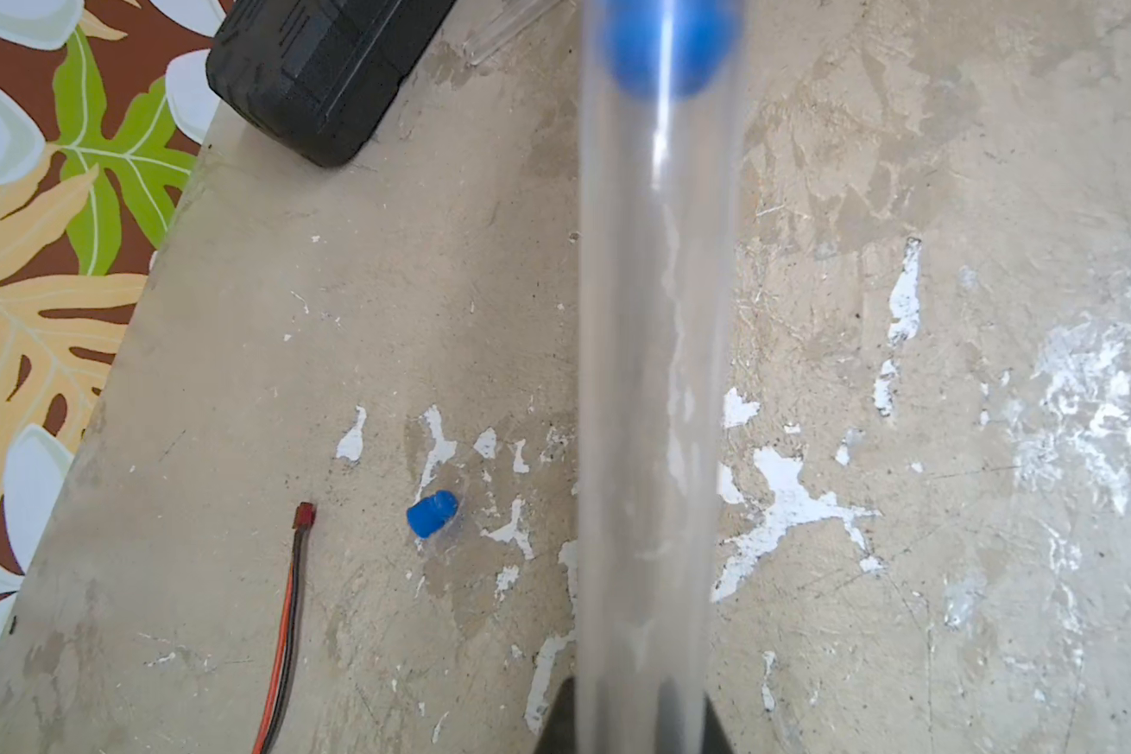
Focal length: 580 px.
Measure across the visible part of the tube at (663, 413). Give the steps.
Physical size ≈ 1.4 cm
Edges: (580, 413), (720, 414)
Size in the image = √((720 - 580)² + (414 - 413)²) = 140 px
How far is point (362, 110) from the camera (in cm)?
40.6
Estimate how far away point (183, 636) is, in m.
0.346
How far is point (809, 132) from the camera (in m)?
0.266
